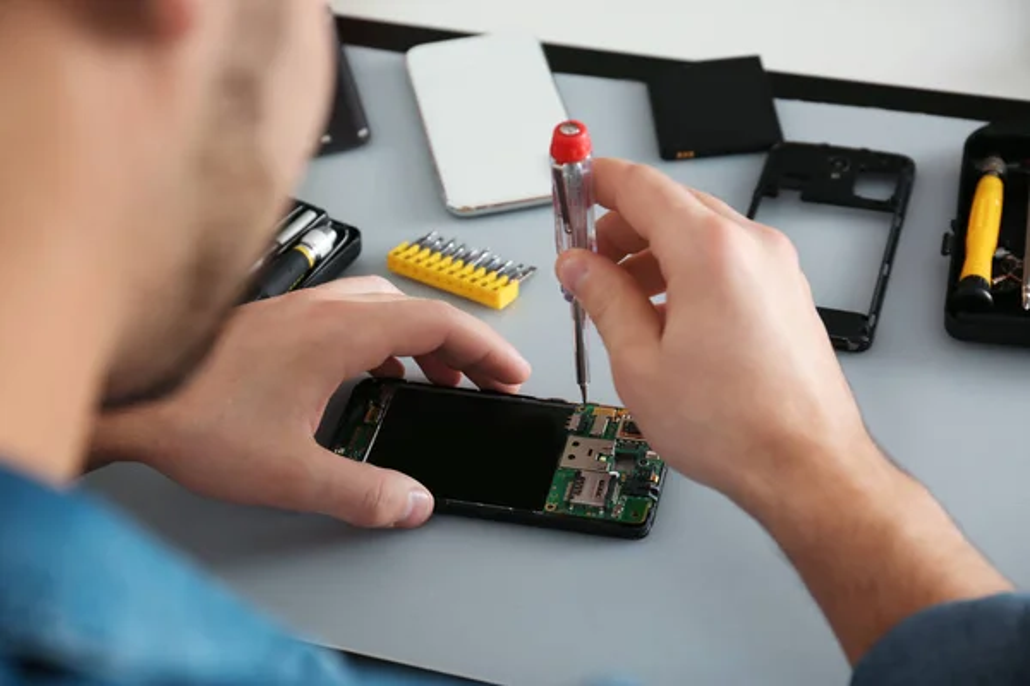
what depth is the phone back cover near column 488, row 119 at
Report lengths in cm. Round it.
100 centimetres
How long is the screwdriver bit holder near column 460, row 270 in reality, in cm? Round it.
6 centimetres
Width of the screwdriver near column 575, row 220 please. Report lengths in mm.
16 millimetres
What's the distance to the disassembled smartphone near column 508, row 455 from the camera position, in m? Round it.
0.82 metres
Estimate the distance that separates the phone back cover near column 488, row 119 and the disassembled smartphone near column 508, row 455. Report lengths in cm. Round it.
25 centimetres
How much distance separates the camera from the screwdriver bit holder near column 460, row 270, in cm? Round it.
92 centimetres
